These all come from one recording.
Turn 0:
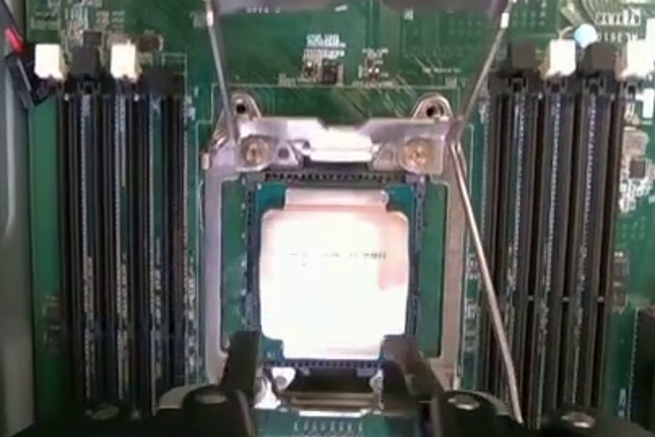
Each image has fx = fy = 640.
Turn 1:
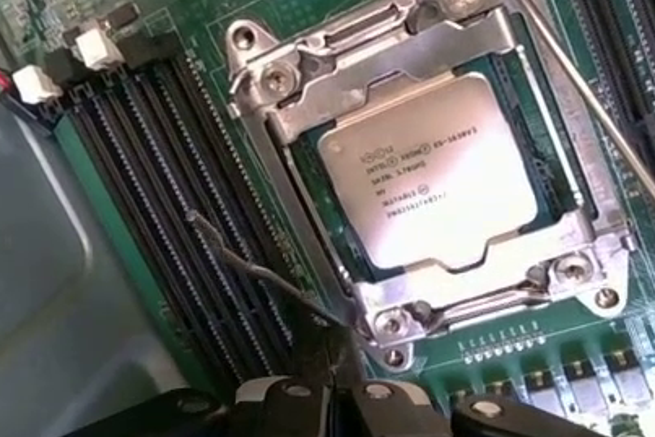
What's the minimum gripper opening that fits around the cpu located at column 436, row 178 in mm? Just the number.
43
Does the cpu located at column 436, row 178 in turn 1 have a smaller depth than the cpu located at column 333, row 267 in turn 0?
Yes
